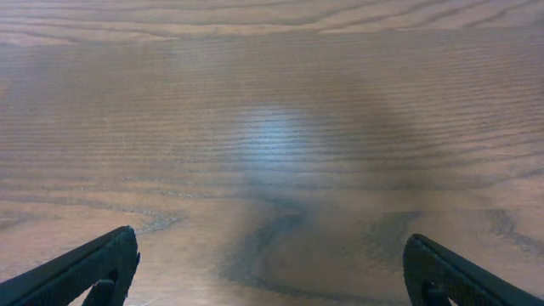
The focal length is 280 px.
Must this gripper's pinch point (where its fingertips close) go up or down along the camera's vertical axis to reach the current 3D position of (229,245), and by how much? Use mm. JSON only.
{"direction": "down", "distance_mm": 26}

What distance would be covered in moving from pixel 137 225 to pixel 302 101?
0.156 m

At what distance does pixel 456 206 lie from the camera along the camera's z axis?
0.185 metres

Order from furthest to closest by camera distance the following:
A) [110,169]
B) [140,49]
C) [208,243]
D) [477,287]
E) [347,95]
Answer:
1. [140,49]
2. [347,95]
3. [110,169]
4. [208,243]
5. [477,287]

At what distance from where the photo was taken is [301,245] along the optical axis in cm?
17.7

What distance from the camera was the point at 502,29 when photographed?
265mm

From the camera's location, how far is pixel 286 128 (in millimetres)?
219

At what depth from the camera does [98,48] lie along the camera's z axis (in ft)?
0.895

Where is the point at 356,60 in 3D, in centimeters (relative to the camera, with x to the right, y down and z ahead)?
(8.0, -8.3, 25.2)

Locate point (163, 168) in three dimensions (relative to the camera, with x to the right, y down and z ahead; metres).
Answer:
(-0.079, 0.013, 0.206)

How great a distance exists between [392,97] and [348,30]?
0.089 m

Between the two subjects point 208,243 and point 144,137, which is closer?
point 208,243

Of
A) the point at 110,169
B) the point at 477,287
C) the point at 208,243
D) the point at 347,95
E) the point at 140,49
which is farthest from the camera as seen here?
the point at 140,49

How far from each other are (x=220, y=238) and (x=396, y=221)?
0.117 m

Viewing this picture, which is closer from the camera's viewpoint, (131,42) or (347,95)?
(347,95)

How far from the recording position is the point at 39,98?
24.4cm

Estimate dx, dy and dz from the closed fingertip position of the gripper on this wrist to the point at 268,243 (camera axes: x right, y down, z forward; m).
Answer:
(-0.001, 0.025, 0.083)

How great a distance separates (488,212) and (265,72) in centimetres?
19.8

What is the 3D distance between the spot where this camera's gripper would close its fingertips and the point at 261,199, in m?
0.098

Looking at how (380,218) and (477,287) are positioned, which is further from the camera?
(380,218)

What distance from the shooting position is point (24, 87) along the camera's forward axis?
251 mm

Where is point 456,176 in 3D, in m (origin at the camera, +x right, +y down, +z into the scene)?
(0.133, 0.018, 0.195)

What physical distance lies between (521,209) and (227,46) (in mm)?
266

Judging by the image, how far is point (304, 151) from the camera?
209 mm

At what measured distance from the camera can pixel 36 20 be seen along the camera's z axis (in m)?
0.297

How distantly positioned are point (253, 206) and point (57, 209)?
5.52 inches

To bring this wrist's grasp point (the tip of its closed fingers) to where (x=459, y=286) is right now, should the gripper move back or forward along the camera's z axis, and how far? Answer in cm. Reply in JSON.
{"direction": "back", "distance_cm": 2.7}
